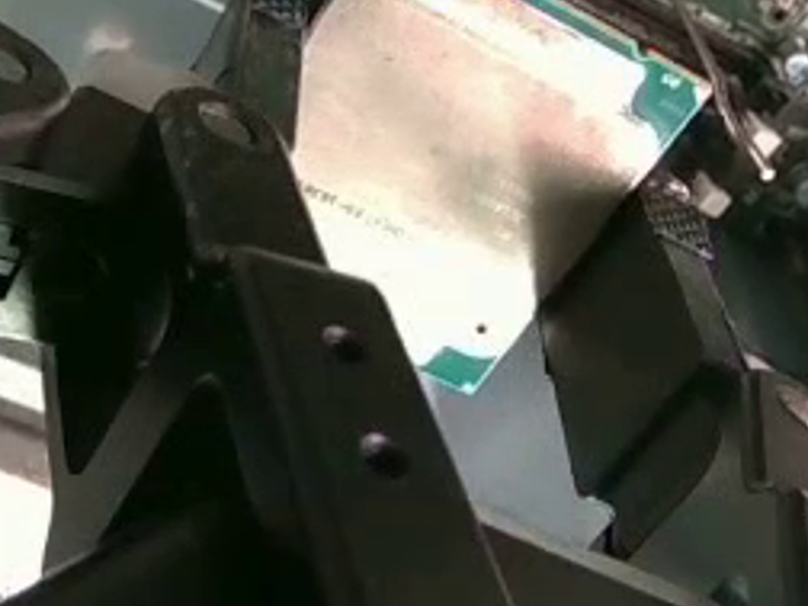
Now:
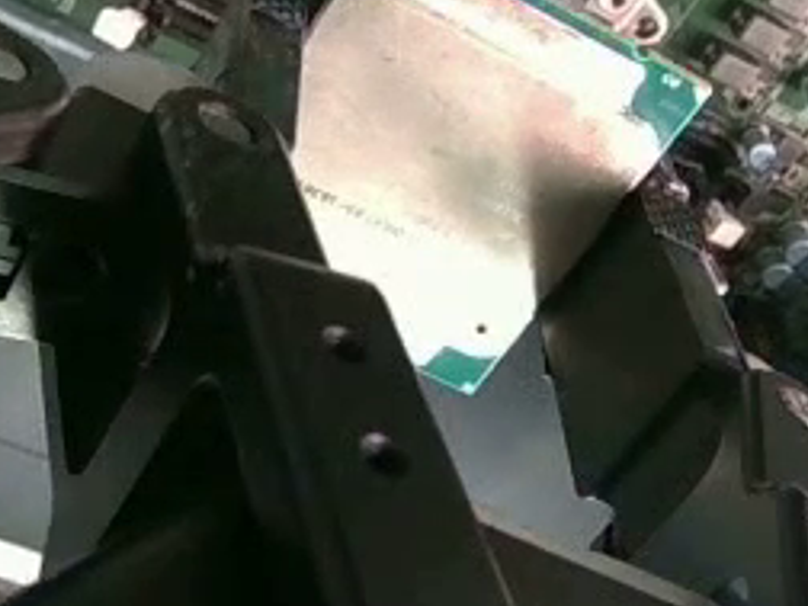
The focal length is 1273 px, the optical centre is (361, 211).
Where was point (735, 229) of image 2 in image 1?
[771, 139]
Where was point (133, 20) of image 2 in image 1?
out of view
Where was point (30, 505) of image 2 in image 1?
hidden
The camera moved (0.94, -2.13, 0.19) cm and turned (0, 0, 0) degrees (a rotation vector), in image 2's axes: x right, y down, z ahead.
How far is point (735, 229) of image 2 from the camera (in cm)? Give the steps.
Match in image 1: (771, 139)
Lens distortion: small
Without the rotation = (771, 139) rotated by (0, 0, 0) degrees = (771, 139)
Shift in y = 139 - 229 = -90 px
Pixels from centre = 139 - 211 = -72 px
Depth = (focal length × move down - pixels from centre × move ahead) / shift = (1273 × (-2.13) - (-72) × 0.19) / (-90) = (-2711.49 - (-13.68)) / (-90) = -2697.81 / (-90) = 30.0 cm
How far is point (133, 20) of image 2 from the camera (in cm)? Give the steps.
Match in image 1: out of view, so can't triangulate
Depth by eye ≈ 27.5 cm
